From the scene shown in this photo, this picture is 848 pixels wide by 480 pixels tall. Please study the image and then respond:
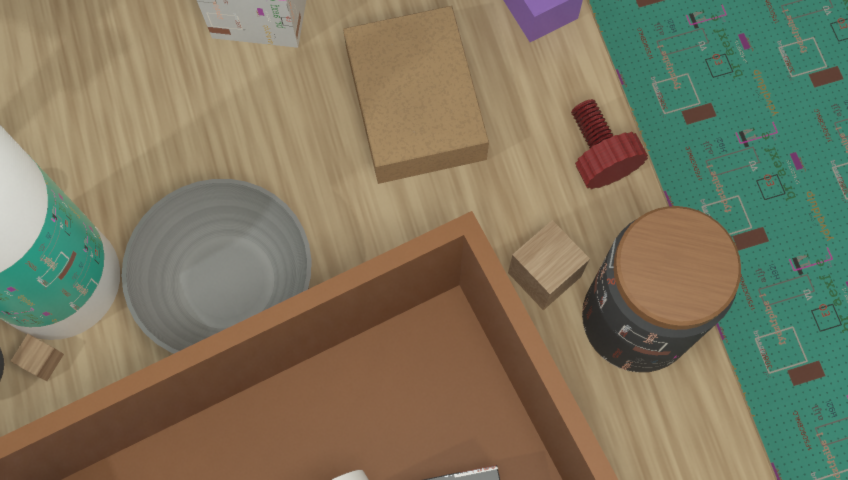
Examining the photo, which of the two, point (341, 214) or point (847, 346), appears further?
point (847, 346)

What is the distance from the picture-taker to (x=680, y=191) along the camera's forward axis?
4.992 ft

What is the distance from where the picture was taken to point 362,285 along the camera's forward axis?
0.660 meters

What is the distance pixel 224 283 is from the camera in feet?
2.550

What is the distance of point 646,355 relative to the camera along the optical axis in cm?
70.1

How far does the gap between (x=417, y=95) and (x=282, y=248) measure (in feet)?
0.473

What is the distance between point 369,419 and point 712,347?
24.2cm

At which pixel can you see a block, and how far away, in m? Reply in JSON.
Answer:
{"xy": [547, 265], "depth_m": 0.736}

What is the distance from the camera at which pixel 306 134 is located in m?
0.815

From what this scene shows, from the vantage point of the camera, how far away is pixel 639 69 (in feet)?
5.173

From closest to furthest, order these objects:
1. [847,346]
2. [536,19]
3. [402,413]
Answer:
[402,413], [536,19], [847,346]

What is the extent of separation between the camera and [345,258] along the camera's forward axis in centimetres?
78.6

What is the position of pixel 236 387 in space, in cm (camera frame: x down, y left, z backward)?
(9.8, 12.5, -73.8)

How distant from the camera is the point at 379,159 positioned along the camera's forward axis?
77.0 centimetres

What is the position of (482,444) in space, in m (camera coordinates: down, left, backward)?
(0.137, -0.039, -0.744)

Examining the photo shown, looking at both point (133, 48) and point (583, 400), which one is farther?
point (133, 48)

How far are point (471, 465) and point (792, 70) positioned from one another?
1.046m

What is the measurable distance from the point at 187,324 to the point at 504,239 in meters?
0.230
